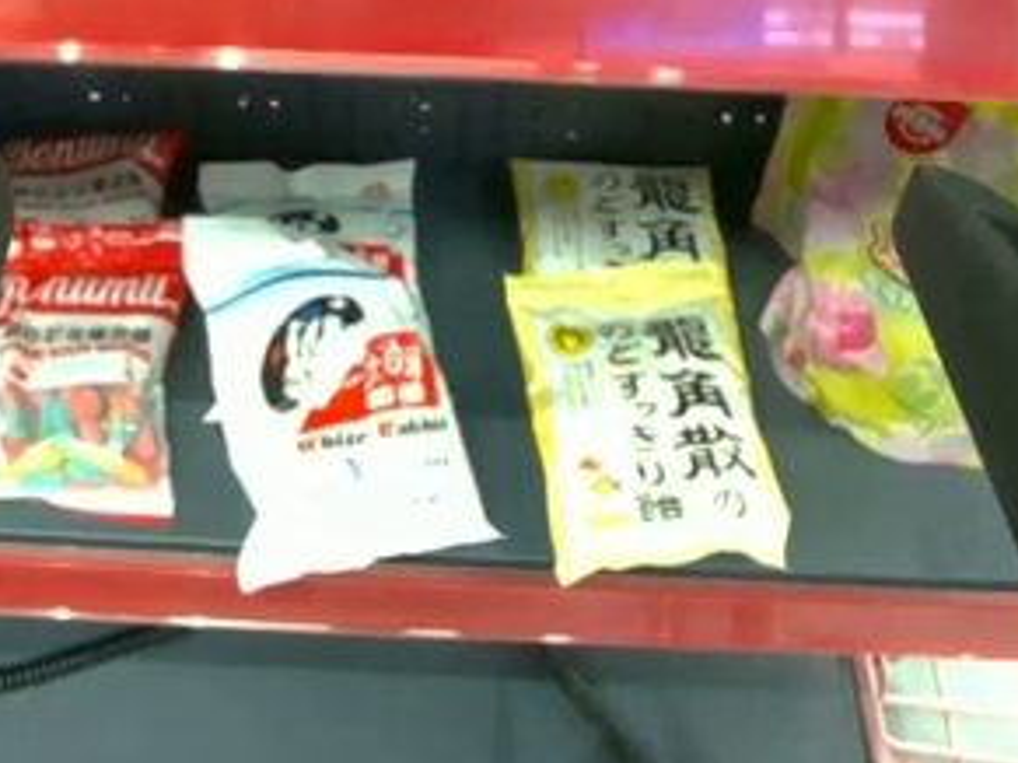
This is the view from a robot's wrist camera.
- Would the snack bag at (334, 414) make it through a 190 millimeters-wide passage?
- Yes.
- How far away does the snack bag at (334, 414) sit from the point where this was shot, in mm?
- 559 millimeters.
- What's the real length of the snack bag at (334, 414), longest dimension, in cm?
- close to 16.6 centimeters
